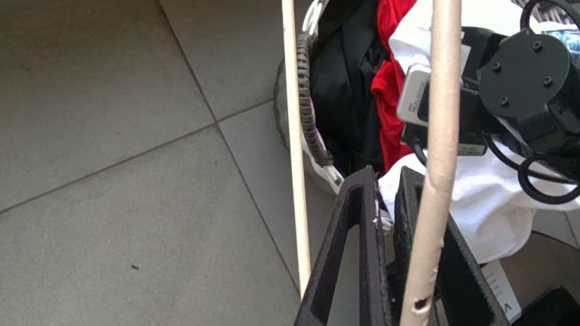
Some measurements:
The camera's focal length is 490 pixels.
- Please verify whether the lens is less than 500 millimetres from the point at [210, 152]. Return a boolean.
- false
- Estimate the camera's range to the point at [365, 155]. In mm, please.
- 544 millimetres
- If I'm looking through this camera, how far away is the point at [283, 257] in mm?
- 790 millimetres
